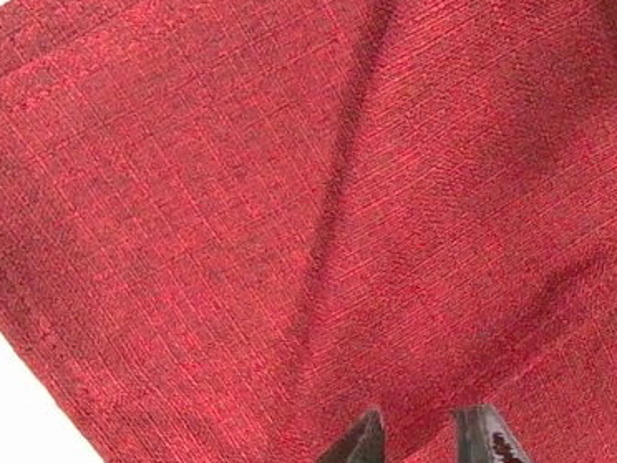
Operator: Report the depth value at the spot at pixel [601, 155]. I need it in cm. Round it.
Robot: about 17 centimeters
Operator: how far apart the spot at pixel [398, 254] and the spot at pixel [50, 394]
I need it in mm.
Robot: about 90 millimeters
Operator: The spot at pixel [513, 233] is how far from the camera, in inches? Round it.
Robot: about 7 inches
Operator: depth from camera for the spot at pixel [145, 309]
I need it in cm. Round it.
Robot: about 19 centimeters
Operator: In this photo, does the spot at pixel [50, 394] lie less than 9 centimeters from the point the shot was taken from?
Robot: no
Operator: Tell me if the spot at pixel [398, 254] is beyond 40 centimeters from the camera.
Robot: no
